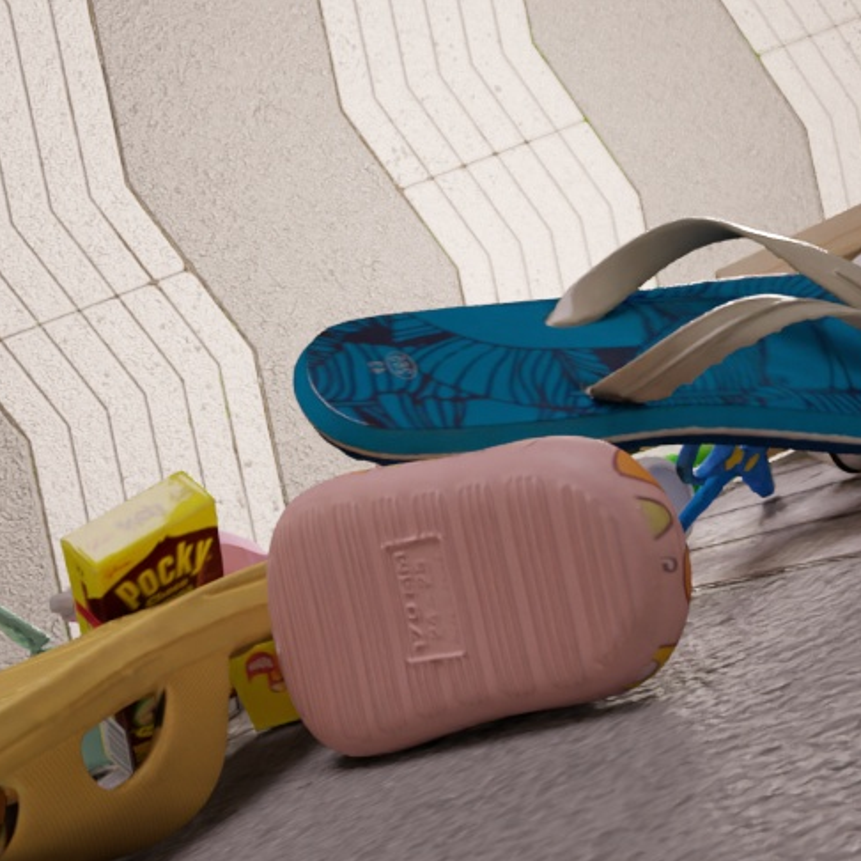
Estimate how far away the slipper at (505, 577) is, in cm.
52.7
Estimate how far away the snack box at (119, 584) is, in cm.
70.4
